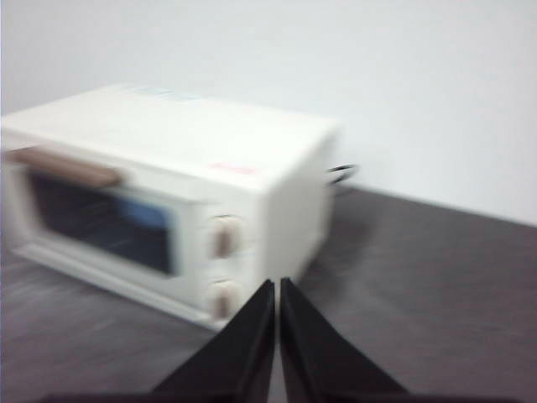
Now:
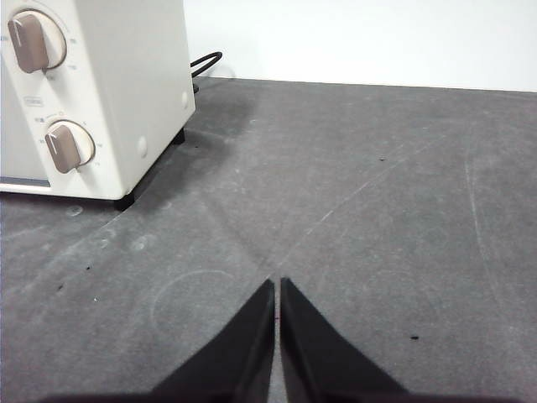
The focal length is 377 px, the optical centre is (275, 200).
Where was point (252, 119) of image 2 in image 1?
[371, 245]
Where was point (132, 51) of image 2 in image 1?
[286, 224]
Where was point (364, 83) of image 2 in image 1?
[494, 216]
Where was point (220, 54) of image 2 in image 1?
[355, 167]
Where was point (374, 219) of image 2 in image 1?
out of view
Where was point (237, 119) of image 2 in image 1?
[357, 243]
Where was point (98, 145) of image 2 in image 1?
hidden
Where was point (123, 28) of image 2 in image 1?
[284, 212]
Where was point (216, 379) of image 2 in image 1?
on the gripper
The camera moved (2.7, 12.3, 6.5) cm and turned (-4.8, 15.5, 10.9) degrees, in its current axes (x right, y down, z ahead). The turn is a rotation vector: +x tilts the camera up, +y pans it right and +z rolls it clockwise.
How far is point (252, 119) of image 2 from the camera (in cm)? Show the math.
In image 1: (371, 245)
Lens distortion: small
With the camera's turn undone = (371, 245) rotated by (4.8, -15.5, -10.9) degrees = (271, 204)
Parallax in y = 204 - 119 = 85 px
Pixels from centre = 204 - 200 = 4 px
Depth = (focal length * move down - pixels from centre * move ahead) / parallax = (377 * 12.3 - 4 * 6.5) / 85 = (4637.1 - 26) / 85 = 4611.1 / 85 = 54.2 cm
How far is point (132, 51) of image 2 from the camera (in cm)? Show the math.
In image 1: (286, 224)
Lens distortion: small
With the camera's turn undone = (286, 224) rotated by (4.8, -15.5, -10.9) degrees = (184, 200)
Parallax in y = 200 - 51 = 149 px
Pixels from centre = 200 - 200 = 0 px
Depth = (focal length * move down - pixels from centre * move ahead) / parallax = (377 * 12.3 - 0 * 6.5) / 149 = (4637.1 - 0) / 149 = 4637.1 / 149 = 31.1 cm
